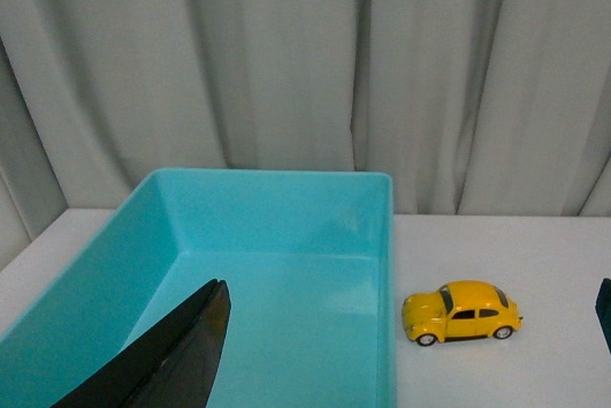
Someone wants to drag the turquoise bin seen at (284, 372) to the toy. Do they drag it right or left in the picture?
right

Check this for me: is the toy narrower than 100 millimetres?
Yes.

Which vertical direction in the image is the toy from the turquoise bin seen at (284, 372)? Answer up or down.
up

